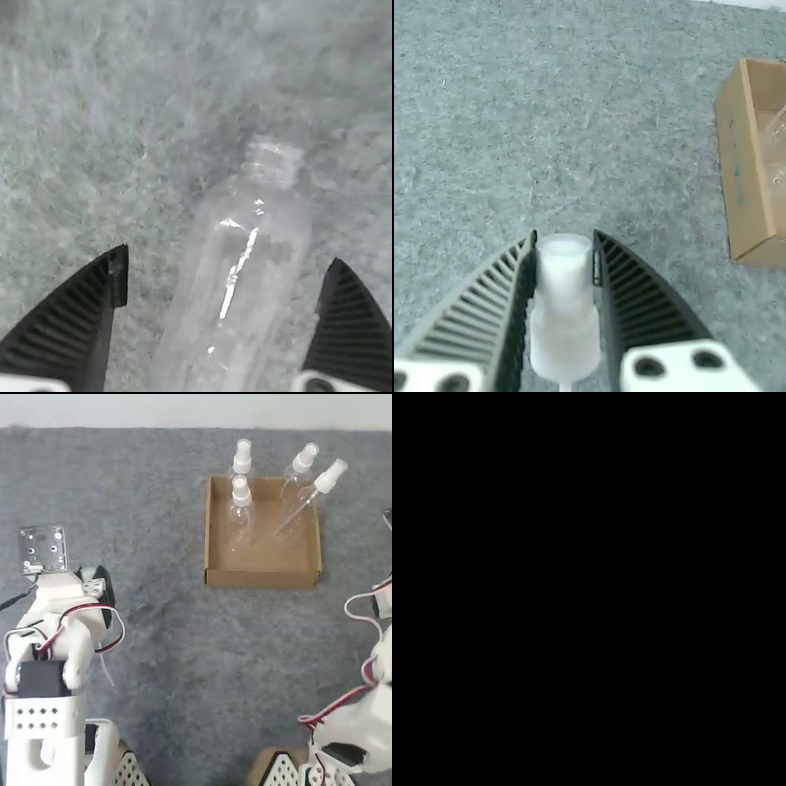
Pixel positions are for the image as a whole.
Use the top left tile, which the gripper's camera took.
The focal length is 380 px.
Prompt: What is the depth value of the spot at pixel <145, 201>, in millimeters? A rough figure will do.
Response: about 162 mm

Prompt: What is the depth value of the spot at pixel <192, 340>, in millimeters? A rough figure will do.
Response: about 185 mm

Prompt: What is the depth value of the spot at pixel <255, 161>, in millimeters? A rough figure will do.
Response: about 164 mm

